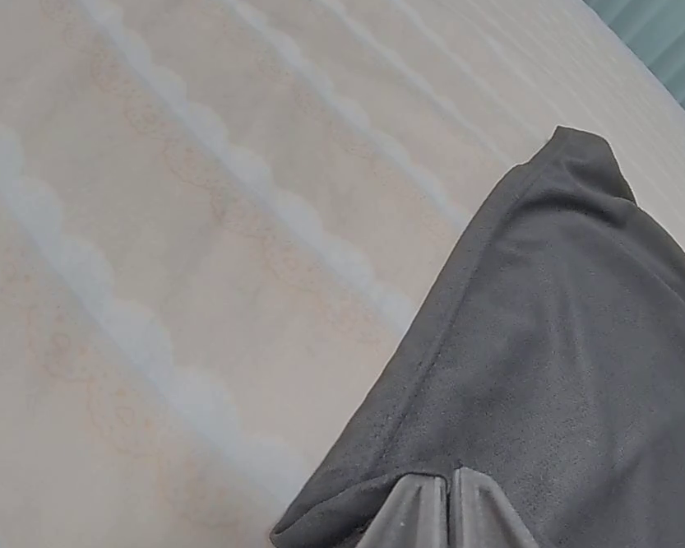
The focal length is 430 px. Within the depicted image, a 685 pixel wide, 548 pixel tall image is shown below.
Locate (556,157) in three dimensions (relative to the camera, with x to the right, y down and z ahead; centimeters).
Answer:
(14.8, -8.3, 26.8)

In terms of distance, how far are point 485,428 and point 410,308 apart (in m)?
0.056

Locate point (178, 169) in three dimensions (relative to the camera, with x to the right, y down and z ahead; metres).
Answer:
(-0.064, -0.040, 0.163)

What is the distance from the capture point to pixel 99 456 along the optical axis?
4.28 inches

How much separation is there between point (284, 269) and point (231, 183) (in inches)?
1.63

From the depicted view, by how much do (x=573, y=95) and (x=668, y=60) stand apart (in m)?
1.258

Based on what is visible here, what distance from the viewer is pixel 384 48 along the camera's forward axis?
270 mm

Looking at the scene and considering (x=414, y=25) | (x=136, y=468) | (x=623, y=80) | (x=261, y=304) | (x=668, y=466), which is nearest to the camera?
(x=136, y=468)

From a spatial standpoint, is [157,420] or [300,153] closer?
[157,420]

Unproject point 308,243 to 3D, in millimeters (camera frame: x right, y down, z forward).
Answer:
(-13, -12, 170)

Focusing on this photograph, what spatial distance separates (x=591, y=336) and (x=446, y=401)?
0.344 feet

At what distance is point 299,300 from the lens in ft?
0.511

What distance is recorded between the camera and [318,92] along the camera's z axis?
0.717 feet

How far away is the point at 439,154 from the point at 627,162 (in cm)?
29.4

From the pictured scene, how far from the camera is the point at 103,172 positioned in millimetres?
148

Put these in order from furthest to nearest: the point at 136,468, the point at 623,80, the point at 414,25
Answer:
the point at 623,80 > the point at 414,25 > the point at 136,468

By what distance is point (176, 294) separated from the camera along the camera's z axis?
14.0cm

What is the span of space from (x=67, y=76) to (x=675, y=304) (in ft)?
1.263

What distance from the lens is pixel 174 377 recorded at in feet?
0.418

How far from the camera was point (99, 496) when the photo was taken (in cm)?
10.4

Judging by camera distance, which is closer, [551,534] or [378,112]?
[551,534]

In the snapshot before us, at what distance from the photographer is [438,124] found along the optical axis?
0.251 metres

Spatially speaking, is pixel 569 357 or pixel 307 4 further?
pixel 307 4
